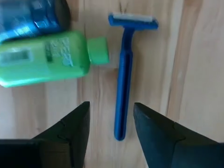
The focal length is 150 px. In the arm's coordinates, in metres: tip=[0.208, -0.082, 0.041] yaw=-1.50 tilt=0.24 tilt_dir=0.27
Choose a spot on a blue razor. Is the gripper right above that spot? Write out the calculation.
Blue razor: at (122, 75)
Going straight down, the gripper lands at: (110, 100)
Offset right in the image ≈ 0.011 m
Offset up in the image ≈ 0.025 m
Image right, in the arm's axes = (cos(yaw), sin(yaw)) = (cos(-1.50), sin(-1.50)) = (0.071, -0.997)
Image up, in the arm's axes = (-sin(yaw), cos(yaw)) = (0.997, 0.071)
Move = offset right · image right + offset up · image up = 0.011 · (0.071, -0.997) + 0.025 · (0.997, 0.071) = (0.026, -0.009) m
Target = tip + move = (0.208, -0.082) + (0.026, -0.009) = (0.234, -0.091) m
Length of the move = √(0.026² + (-0.009)²) = 0.028 m
Lined up (within 0.02 m)? 0.028 ≥ 0.02, so no
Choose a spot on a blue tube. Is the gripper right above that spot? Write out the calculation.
Blue tube: at (13, 21)
Going straight down, the gripper lands at: (110, 100)
Offset right in the image ≈ -0.075 m
Offset up in the image ≈ 0.068 m
Image right, in the arm's axes = (cos(yaw), sin(yaw)) = (cos(-1.50), sin(-1.50)) = (0.071, -0.997)
Image up, in the arm's axes = (-sin(yaw), cos(yaw)) = (0.997, 0.071)
Move = offset right · image right + offset up · image up = -0.075 · (0.071, -0.997) + 0.068 · (0.997, 0.071) = (0.062, 0.080) m
Target = tip + move = (0.208, -0.082) + (0.062, 0.080) = (0.270, -0.002) m
Length of the move = √(0.062² + 0.080²) = 0.101 m
Lined up (within 0.02 m)? 0.101 ≥ 0.02, so no
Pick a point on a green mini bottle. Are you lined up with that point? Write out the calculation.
Green mini bottle: at (48, 58)
Going straight down, the gripper lands at: (110, 100)
Offset right in the image ≈ -0.049 m
Offset up in the image ≈ 0.040 m
Image right, in the arm's axes = (cos(yaw), sin(yaw)) = (cos(-1.50), sin(-1.50)) = (0.071, -0.997)
Image up, in the arm's axes = (-sin(yaw), cos(yaw)) = (0.997, 0.071)
Move = offset right · image right + offset up · image up = -0.049 · (0.071, -0.997) + 0.040 · (0.997, 0.071) = (0.036, 0.052) m
Target = tip + move = (0.208, -0.082) + (0.036, 0.052) = (0.244, -0.030) m
Length of the move = √(0.036² + 0.052²) = 0.063 m
Lined up (within 0.02 m)? 0.063 ≥ 0.02, so no
